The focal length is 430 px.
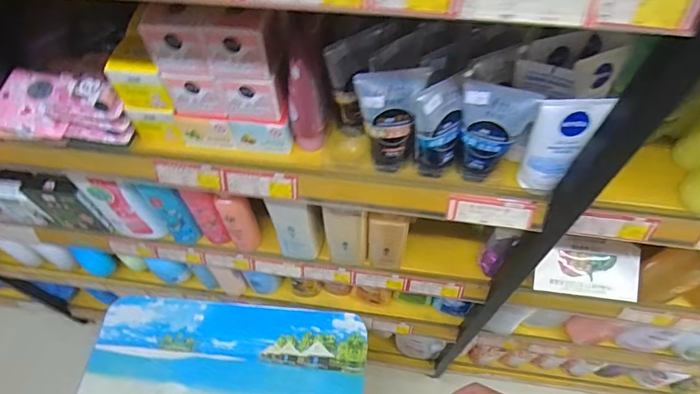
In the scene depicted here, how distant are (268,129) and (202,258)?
39.7 centimetres

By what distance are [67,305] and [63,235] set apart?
65.9 cm

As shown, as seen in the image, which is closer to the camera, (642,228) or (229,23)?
(229,23)

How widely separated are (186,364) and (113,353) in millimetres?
160

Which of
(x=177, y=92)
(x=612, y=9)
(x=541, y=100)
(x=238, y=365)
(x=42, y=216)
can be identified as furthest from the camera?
(x=238, y=365)

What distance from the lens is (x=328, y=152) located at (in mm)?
535

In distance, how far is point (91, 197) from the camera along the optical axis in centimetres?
70.5

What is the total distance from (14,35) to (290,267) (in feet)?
1.716

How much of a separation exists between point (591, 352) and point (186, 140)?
102.1cm

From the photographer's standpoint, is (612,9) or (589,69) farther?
(589,69)

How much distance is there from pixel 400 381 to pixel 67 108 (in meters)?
1.127

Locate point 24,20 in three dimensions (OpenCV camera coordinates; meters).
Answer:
(-0.431, -0.233, 0.573)

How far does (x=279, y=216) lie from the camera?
25.75 inches

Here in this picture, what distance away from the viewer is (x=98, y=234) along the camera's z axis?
33.06 inches

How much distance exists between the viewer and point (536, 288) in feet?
2.339

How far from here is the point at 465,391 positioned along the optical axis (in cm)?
53.7

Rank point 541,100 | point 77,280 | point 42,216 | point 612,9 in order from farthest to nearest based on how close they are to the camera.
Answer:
point 77,280
point 42,216
point 541,100
point 612,9

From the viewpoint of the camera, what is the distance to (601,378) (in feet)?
4.188

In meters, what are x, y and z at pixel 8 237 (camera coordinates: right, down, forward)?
(-0.794, 0.093, 1.006)

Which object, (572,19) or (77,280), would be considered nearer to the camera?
(572,19)

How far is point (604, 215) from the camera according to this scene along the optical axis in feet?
1.655

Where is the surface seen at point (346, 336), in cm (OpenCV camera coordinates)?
(-0.7, 30.9, 96.2)

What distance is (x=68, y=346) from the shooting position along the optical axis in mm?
1653
